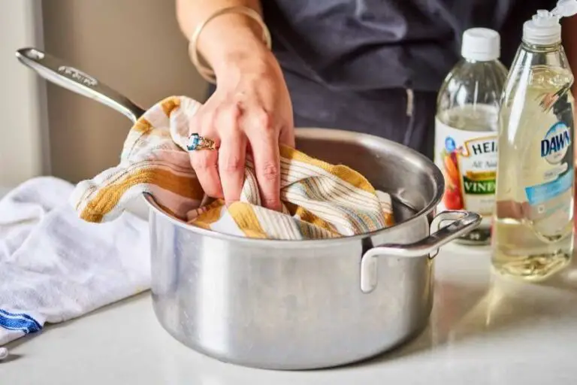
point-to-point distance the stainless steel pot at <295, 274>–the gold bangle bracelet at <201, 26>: 31 centimeters
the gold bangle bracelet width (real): 7 centimeters
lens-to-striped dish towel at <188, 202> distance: 113 centimeters
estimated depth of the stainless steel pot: 100 centimeters
